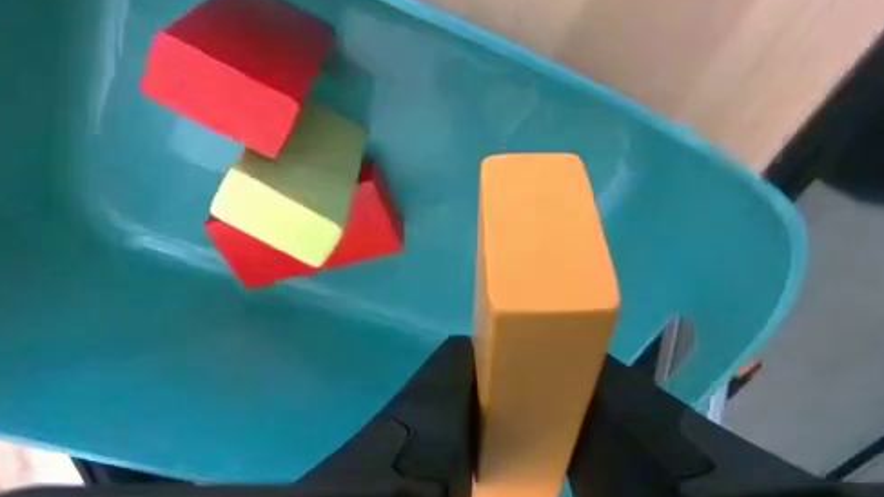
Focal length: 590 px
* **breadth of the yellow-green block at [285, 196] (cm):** 3
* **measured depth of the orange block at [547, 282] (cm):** 6
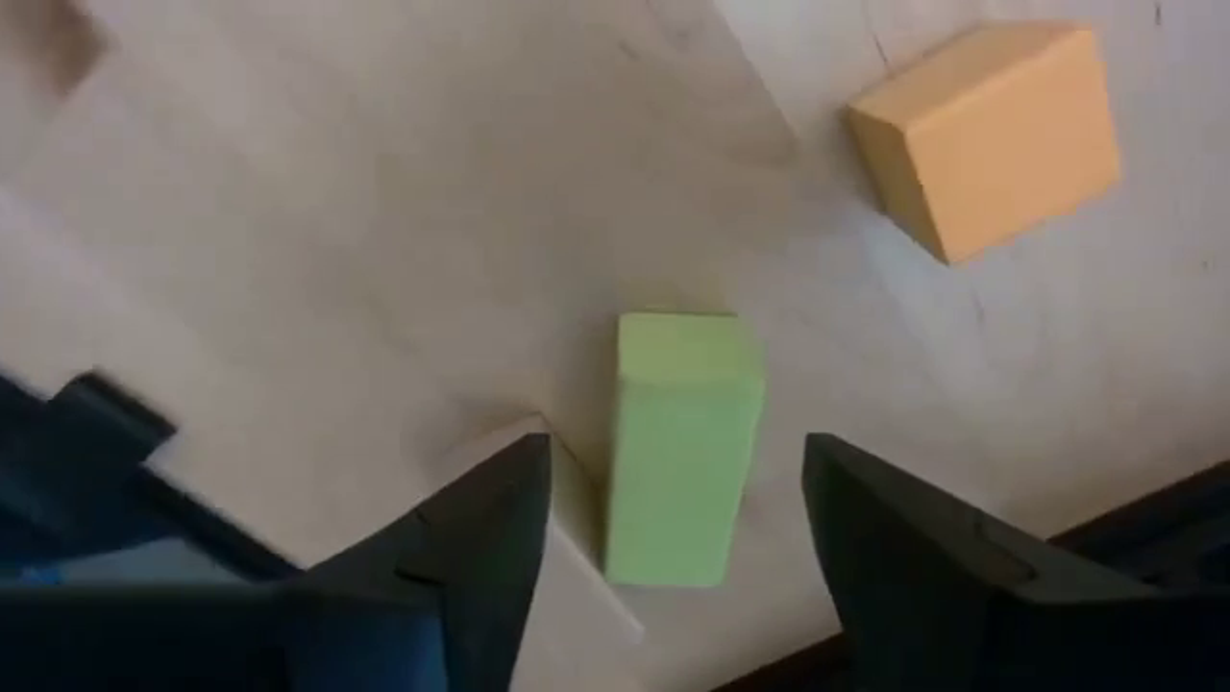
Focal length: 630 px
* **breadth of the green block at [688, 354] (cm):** 3
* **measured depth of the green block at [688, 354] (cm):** 13
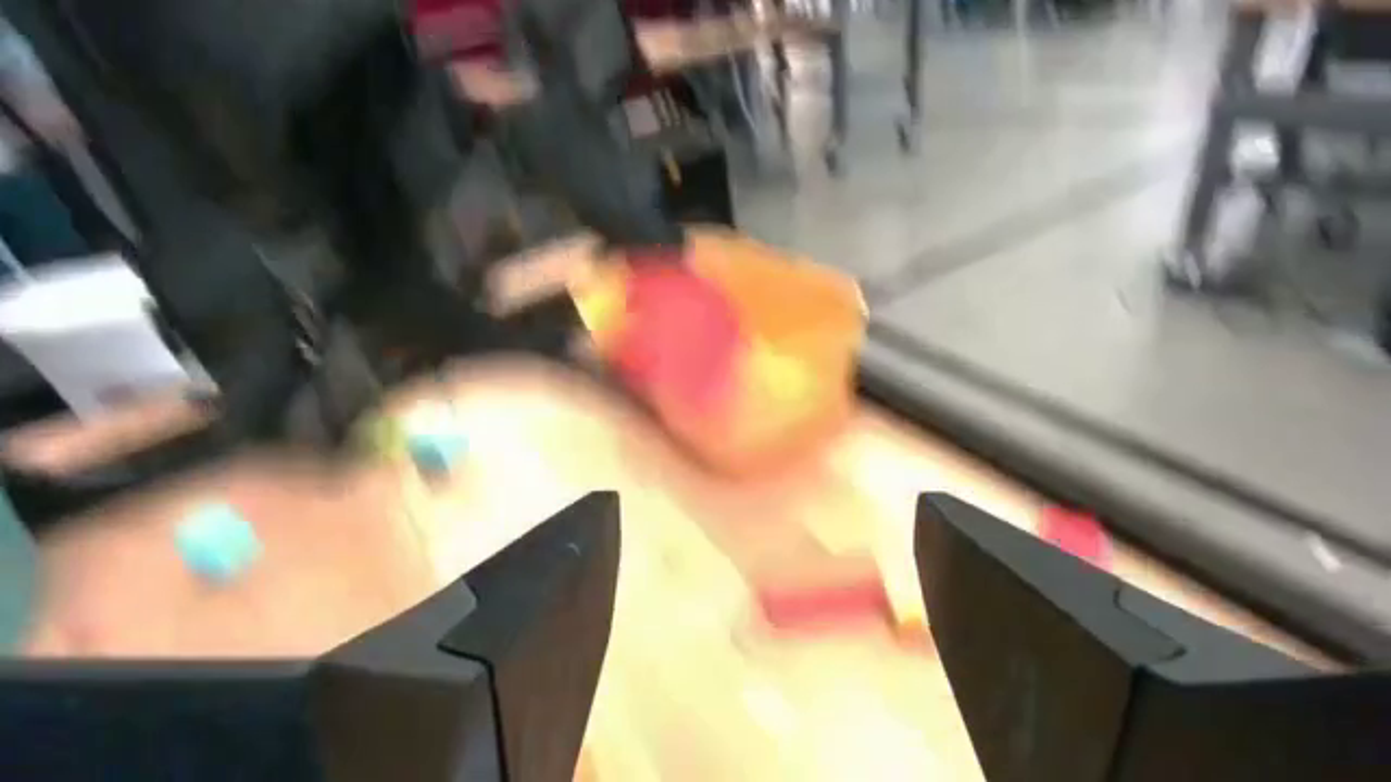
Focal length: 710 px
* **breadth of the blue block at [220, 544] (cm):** 5
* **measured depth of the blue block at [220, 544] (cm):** 43
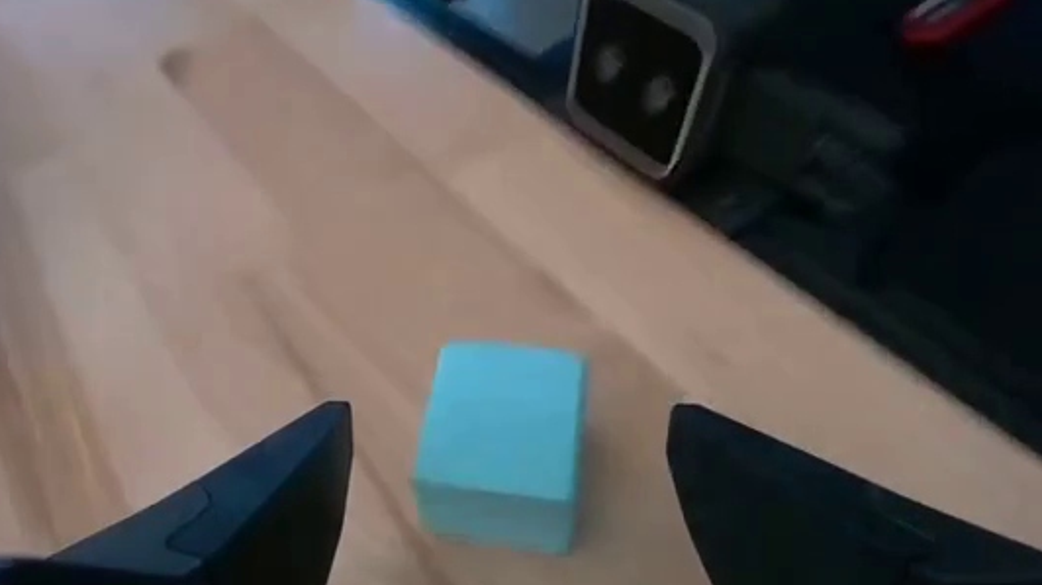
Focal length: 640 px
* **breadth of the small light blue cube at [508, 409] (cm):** 3
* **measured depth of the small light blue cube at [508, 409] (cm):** 12
